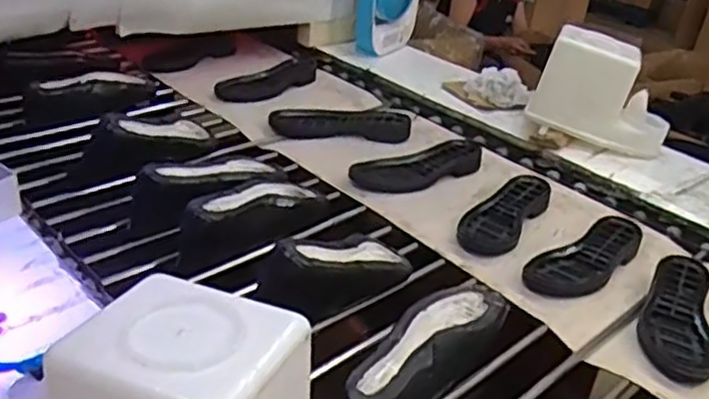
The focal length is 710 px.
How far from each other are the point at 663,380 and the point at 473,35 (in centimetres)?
202.3

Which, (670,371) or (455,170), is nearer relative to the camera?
(670,371)

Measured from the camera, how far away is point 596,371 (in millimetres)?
836

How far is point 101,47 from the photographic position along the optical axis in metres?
1.442

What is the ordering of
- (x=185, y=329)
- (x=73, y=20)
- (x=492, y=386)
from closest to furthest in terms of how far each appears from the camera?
(x=185, y=329), (x=492, y=386), (x=73, y=20)

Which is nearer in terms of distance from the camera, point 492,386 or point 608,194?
point 492,386

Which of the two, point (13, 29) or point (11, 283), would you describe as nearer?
point (11, 283)

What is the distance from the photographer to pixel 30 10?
4.141 ft

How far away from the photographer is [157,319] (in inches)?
20.58

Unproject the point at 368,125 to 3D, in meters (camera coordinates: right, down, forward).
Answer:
(0.026, -0.140, 1.352)

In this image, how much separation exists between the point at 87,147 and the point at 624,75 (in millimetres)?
902

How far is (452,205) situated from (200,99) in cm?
59.7

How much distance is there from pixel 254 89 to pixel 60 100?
1.264 feet

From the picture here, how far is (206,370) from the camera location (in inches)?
18.69

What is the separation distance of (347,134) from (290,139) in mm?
111

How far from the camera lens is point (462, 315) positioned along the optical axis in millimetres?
780

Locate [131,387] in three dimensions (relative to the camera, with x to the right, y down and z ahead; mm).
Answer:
(-144, 121, 460)

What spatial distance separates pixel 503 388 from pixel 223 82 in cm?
93.1

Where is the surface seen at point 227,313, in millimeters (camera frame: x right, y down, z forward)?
(-95, 85, 533)

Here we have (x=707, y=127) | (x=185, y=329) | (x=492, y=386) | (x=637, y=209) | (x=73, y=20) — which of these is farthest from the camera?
(x=707, y=127)

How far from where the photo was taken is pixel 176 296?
0.549 m

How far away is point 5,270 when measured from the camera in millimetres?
848

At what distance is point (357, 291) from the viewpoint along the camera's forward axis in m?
0.863
